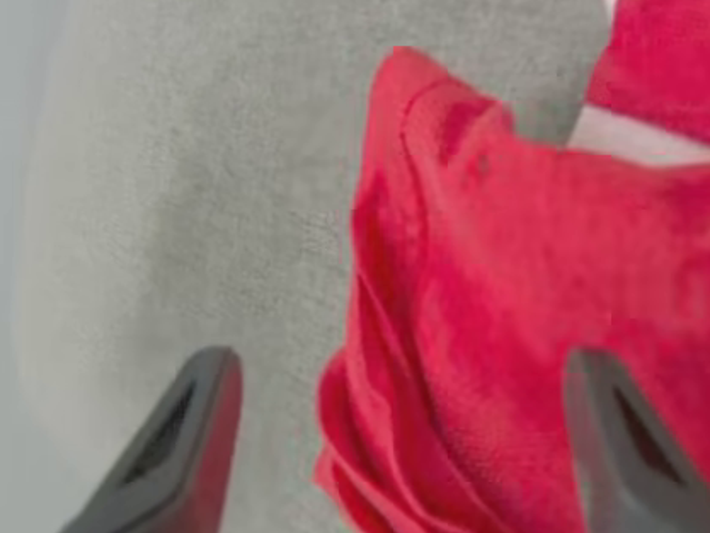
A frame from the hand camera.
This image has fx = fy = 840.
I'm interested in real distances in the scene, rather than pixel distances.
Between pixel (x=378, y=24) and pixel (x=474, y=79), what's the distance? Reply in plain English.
The estimated distance from pixel (x=474, y=79) to pixel (x=378, y=24) is 4.6 cm.
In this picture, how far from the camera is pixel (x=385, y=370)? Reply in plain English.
From the viewpoint of this photo, pixel (x=385, y=370) is 16.2 cm away.
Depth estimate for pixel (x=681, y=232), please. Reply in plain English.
Along the camera's viewing axis, pixel (x=681, y=232) is 12.4 cm out.
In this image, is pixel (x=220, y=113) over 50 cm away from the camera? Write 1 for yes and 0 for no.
0
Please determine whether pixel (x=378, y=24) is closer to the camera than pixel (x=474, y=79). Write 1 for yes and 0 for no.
0
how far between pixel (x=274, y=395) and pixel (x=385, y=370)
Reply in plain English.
The actual distance between pixel (x=274, y=395) and pixel (x=385, y=370) is close to 9.7 cm.
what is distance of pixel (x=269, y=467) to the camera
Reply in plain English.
From where the picture was taken, pixel (x=269, y=467) is about 25.0 cm away.
